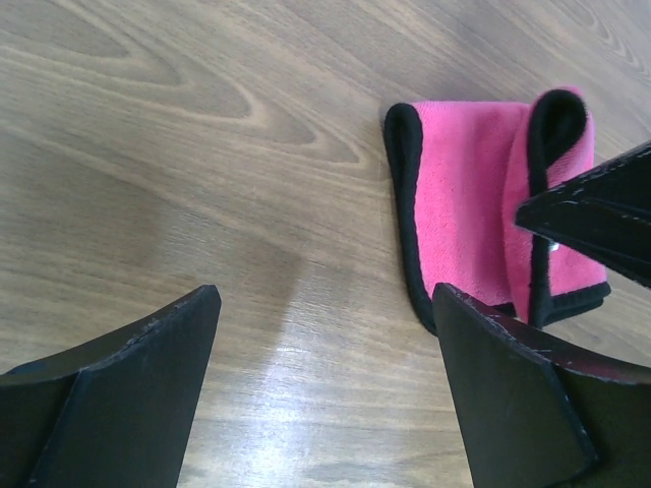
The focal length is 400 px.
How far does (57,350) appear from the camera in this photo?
151mm

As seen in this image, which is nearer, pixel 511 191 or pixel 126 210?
pixel 126 210

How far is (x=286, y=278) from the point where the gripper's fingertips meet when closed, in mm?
52

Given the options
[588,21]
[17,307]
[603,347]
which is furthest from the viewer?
[588,21]

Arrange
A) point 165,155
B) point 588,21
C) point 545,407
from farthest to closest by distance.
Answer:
1. point 588,21
2. point 165,155
3. point 545,407

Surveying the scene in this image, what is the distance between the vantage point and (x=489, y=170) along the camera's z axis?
9.74 inches

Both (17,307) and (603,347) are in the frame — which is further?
(603,347)

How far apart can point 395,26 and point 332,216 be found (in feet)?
0.42

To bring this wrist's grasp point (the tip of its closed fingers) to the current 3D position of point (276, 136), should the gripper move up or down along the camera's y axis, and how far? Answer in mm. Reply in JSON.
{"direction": "up", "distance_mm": 73}

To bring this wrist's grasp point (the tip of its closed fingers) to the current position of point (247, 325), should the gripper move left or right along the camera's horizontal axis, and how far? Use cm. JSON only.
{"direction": "left", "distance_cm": 3.6}

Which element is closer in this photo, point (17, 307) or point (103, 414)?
point (103, 414)

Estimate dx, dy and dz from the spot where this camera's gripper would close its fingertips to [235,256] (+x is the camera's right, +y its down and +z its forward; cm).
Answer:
(-4.2, -1.3, 3.7)

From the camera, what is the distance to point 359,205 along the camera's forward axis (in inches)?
8.68

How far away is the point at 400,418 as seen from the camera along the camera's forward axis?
22.3 cm

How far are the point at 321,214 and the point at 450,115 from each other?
0.336ft

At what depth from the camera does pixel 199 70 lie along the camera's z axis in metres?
0.18

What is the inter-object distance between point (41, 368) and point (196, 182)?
4.73 inches

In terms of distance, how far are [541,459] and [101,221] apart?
0.17 meters

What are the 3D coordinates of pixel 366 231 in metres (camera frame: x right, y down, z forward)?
(0.021, -0.009, 0.221)

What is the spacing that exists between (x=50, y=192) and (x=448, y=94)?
228 millimetres

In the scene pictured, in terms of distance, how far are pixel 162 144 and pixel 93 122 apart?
0.03 metres

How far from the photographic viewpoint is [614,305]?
1.084 ft

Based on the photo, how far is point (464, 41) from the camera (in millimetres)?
270

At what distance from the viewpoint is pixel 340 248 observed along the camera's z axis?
213 millimetres

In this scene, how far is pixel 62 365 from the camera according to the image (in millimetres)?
75

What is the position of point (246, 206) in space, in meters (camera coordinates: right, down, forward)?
(-0.039, -0.019, 0.191)

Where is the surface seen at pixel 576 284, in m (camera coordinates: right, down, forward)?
(0.165, 0.025, 0.263)
